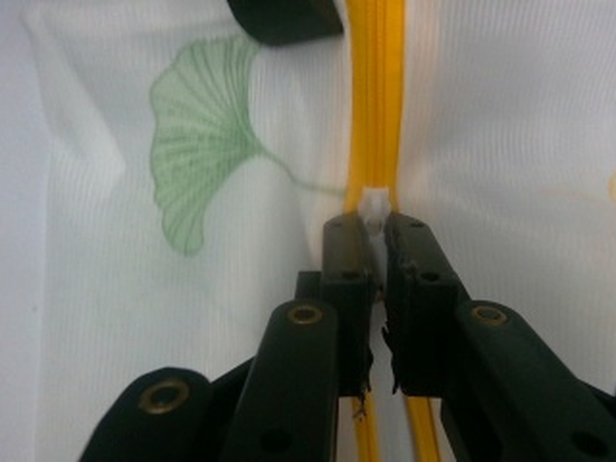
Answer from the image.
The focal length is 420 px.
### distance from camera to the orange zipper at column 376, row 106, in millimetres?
105 millimetres.

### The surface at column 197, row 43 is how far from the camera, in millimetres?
124 millimetres.

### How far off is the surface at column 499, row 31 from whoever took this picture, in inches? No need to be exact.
5 inches.

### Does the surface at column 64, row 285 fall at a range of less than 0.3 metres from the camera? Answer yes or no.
Yes.

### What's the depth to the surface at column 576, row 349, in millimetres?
118 millimetres.

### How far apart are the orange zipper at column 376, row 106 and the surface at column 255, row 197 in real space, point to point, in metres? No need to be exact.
0.04 metres.

